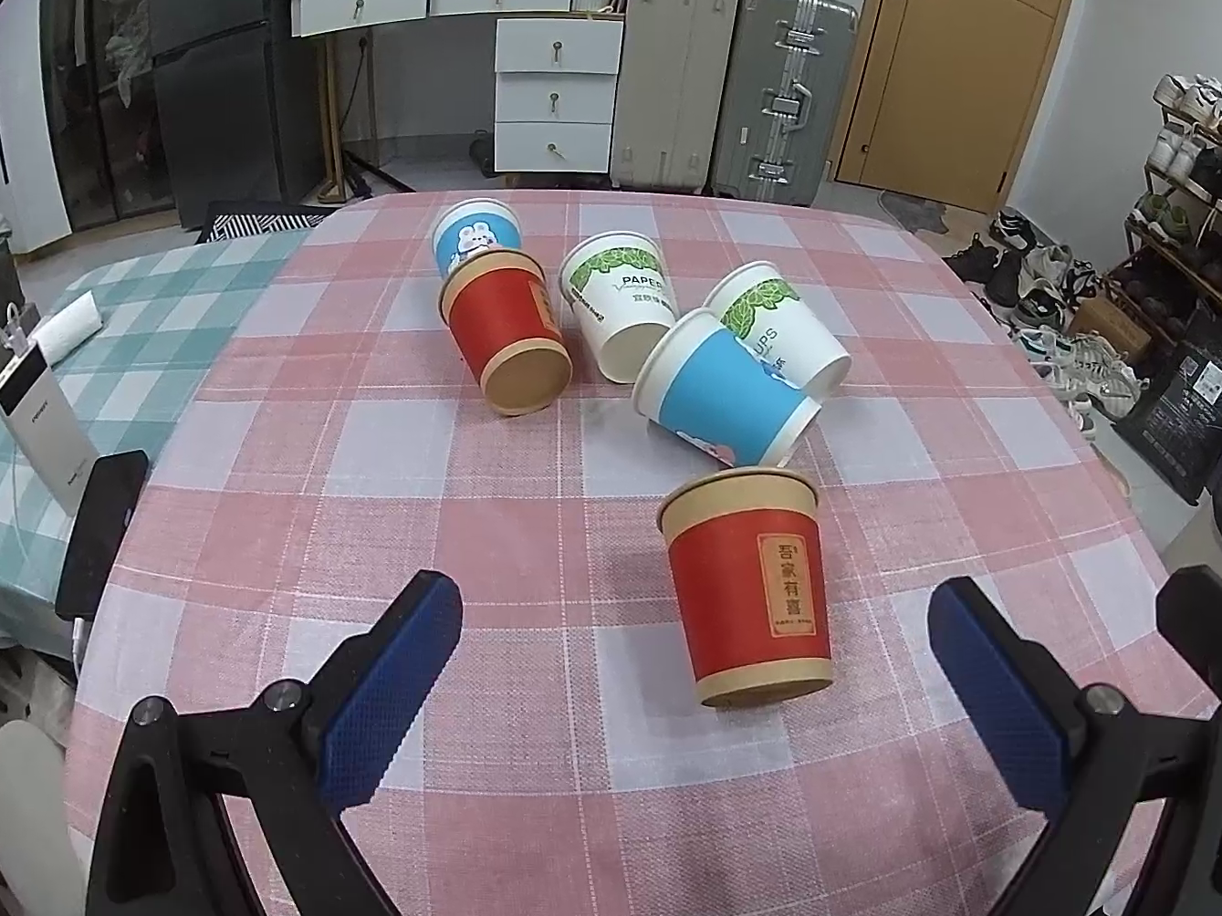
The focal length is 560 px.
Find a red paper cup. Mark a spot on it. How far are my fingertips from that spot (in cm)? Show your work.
Where the fingertips would meet: at (693, 563), depth ~ 13.1 cm
Red paper cup: at (741, 532), depth ~ 20.7 cm
Forward = object depth - fingertip depth = 20.7 - 13.1 = 7.6 cm
Right of the fingertips ~ 1.8 cm
Down from the fingertips ~ 0.8 cm
Total distance = sqrt(forward**2 + right**2 + down**2) = sqrt(7.6**2 + 1.8**2 + 0.8**2) = 7.9 cm
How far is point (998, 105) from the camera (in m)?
2.01
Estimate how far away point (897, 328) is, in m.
0.46
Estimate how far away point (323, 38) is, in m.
1.20
